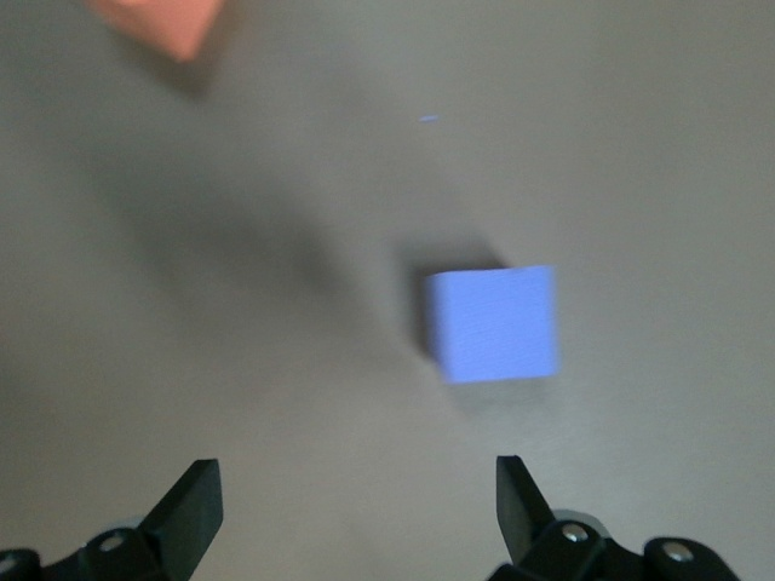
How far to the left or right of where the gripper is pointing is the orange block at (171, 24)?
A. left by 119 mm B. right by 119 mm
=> A
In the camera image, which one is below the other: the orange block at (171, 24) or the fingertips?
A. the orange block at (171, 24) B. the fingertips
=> B
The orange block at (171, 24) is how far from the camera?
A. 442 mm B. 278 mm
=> B
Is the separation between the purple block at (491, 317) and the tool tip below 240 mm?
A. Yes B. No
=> A
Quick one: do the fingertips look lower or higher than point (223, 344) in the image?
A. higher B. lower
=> B
